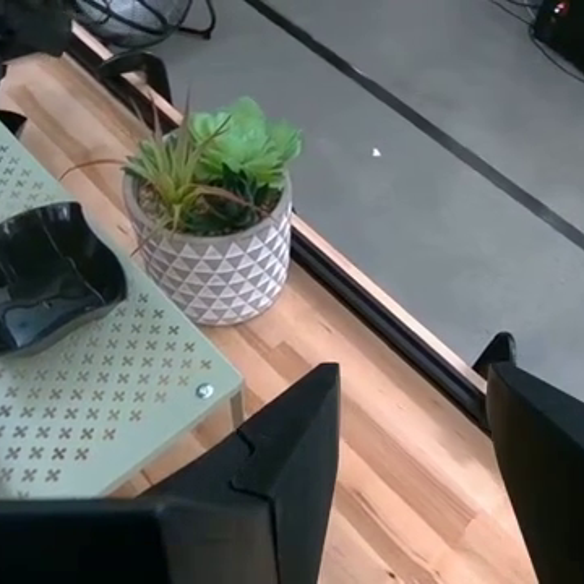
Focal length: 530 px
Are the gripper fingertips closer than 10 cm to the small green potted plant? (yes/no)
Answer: No.
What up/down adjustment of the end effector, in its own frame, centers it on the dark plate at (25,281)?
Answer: Down by 5.0 cm.
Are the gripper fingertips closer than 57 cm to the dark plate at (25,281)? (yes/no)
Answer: Yes.
